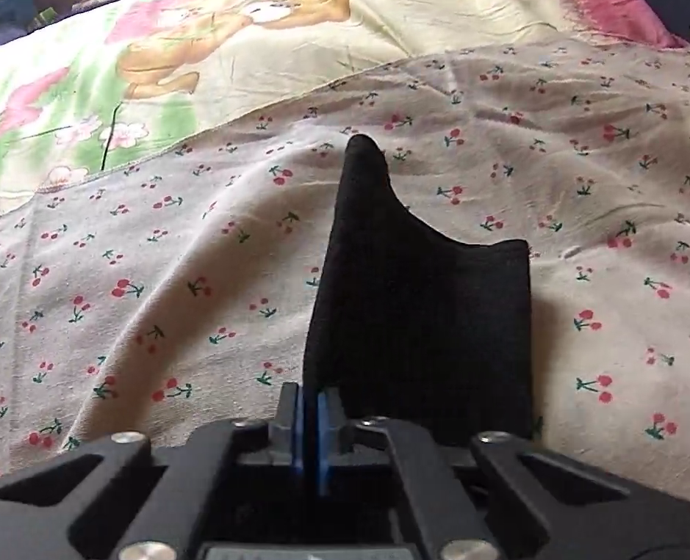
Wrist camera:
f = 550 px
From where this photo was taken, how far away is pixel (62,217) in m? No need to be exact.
Approximately 0.33 metres.

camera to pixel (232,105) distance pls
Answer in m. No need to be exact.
About 0.39 metres.

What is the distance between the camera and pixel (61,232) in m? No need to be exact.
It's roughly 0.31 metres from the lens.

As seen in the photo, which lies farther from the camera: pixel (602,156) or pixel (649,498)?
Pixel (602,156) is the more distant one.

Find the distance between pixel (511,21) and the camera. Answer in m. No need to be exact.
0.41 metres.

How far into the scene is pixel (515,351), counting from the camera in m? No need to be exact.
Pixel (515,351) sits about 0.19 metres away.

